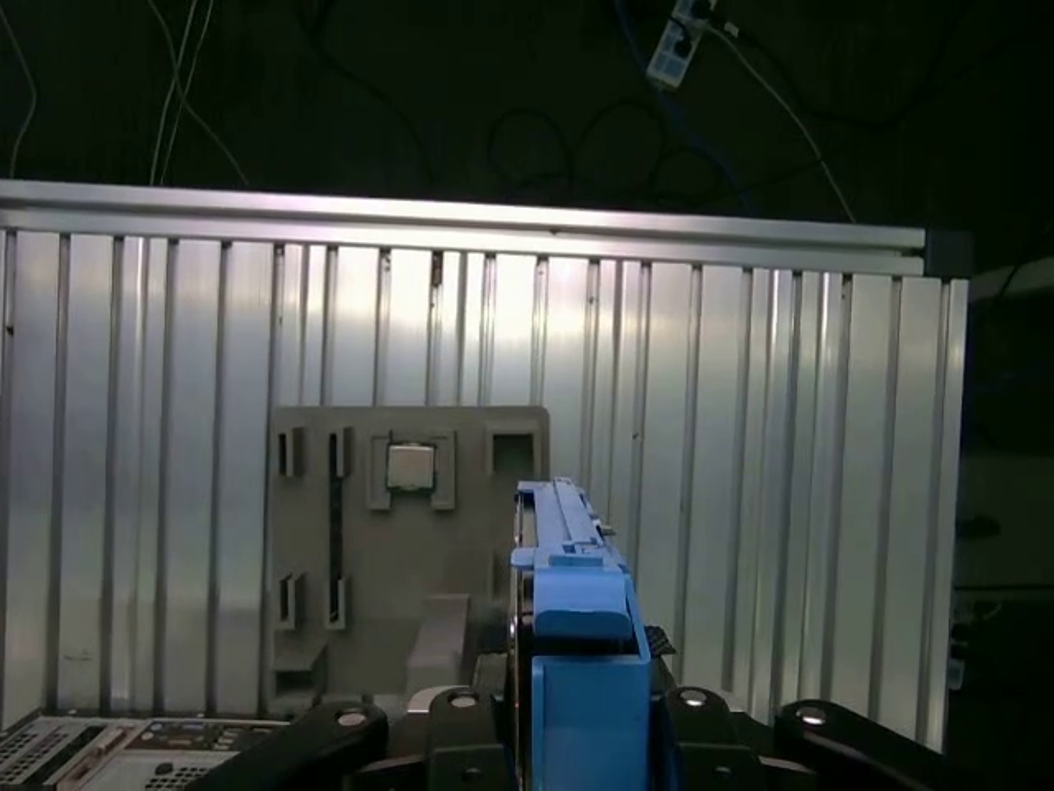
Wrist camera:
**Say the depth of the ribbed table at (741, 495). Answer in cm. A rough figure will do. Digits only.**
51

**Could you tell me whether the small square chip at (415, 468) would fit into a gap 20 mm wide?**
no

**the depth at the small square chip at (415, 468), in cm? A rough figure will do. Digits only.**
48

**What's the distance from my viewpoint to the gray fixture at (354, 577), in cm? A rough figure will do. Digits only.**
49

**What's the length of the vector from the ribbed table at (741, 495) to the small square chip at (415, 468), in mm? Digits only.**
251

